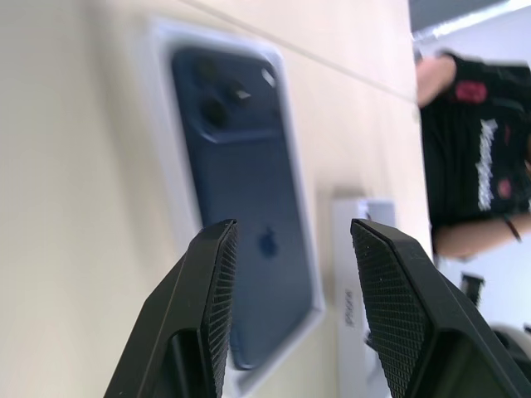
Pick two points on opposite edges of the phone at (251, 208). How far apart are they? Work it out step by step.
Real span ≈ 16.8 cm
Endpoints: (221, 52), (278, 347)
Apparent span = sqrt((278 - 221)^2 + (347 - 52)^2) = 300 px
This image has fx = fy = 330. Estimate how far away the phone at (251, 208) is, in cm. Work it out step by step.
Depth = focal length * real span / apparent span = 330 * 16.8 / 300 = 18.5 cm
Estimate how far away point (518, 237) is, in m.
0.87
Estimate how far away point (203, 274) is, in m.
0.07
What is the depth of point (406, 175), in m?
0.47
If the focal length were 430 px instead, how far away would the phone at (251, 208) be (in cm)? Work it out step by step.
Depth = focal length * real span / apparent span = 430 * 16.8 / 300 = 24.1 cm
